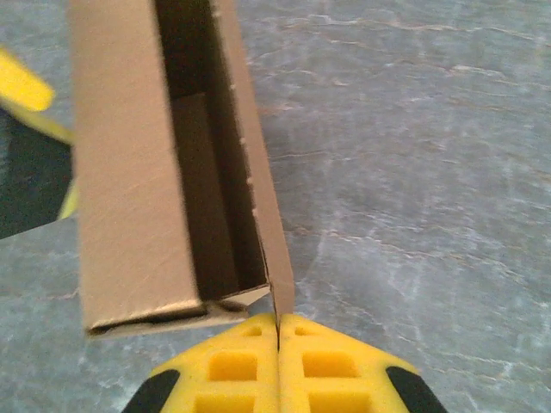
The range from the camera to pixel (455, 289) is 8.8 inches.
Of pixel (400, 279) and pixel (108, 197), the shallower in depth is pixel (108, 197).
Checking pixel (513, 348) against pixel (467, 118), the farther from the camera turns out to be pixel (467, 118).
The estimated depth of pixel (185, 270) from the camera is 4.4 inches.
